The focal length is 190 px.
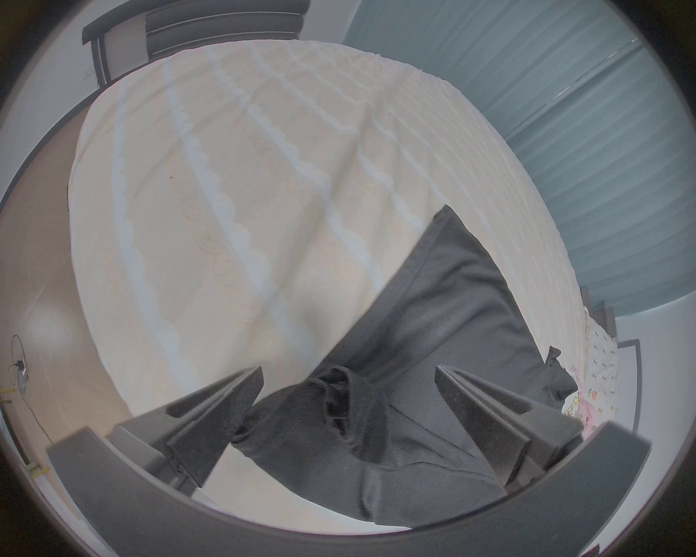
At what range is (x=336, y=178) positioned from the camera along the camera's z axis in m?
0.15

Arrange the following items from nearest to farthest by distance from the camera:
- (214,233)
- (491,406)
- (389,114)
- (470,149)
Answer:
(491,406) → (214,233) → (389,114) → (470,149)

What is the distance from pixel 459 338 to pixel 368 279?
11.6 cm

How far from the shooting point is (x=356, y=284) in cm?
14.3

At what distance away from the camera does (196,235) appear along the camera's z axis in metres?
0.11

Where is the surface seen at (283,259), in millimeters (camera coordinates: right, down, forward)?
(-43, -13, 122)

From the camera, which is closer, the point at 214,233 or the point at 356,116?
the point at 214,233

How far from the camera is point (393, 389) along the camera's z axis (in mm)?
129

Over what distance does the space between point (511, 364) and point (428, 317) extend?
0.20 metres

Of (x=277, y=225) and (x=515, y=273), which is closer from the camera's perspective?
(x=277, y=225)

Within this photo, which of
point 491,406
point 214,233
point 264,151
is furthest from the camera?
point 264,151

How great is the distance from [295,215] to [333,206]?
40 millimetres

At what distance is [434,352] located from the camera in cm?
15.3

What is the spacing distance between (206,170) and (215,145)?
0.03 metres

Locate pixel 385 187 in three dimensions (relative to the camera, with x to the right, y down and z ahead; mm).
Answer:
(39, -95, 181)

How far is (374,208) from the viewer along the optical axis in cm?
16.9

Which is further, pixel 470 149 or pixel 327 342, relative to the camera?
pixel 470 149

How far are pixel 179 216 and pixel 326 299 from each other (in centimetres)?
12.4

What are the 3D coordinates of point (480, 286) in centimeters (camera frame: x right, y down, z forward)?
(15.7, 0.9, 19.5)

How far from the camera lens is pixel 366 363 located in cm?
12.5

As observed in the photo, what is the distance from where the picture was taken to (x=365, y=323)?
133 millimetres

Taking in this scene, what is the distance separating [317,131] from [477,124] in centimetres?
72.5

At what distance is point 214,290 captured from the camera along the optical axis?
105 mm
